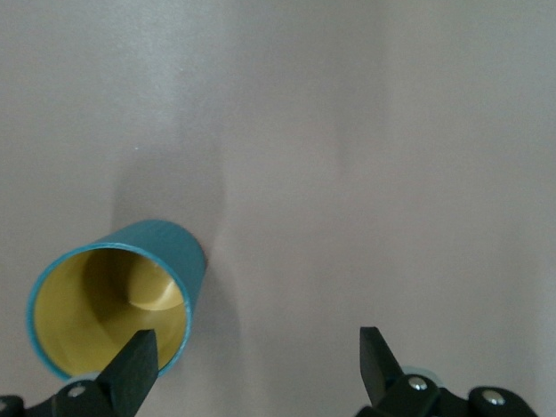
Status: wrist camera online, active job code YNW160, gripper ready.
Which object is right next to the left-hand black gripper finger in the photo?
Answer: The blue cup is next to the left-hand gripper finger.
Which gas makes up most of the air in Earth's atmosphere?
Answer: Nitrogen makes up most of the air in Earth's atmosphere.
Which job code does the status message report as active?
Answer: The active job code is YNW160.
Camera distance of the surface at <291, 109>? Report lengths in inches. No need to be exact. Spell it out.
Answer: ten inches
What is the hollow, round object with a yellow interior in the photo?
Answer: It is a cup with a blue outside.
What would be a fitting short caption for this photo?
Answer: Blue cup near a robot gripper
